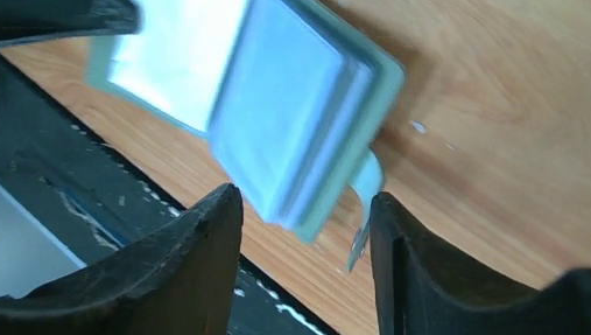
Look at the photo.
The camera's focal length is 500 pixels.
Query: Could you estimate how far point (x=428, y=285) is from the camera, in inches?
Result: Point (x=428, y=285) is at a depth of 3.0 inches.
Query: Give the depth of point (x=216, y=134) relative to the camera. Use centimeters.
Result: Along the camera's viewing axis, point (x=216, y=134) is 25.9 centimeters out.
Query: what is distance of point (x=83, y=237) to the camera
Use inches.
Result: The camera is separated from point (x=83, y=237) by 15.6 inches.
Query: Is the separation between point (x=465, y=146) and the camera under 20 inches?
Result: yes
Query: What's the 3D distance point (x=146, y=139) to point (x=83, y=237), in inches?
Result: The segment joining point (x=146, y=139) and point (x=83, y=237) has a length of 5.1 inches.
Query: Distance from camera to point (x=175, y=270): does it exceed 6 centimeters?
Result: yes
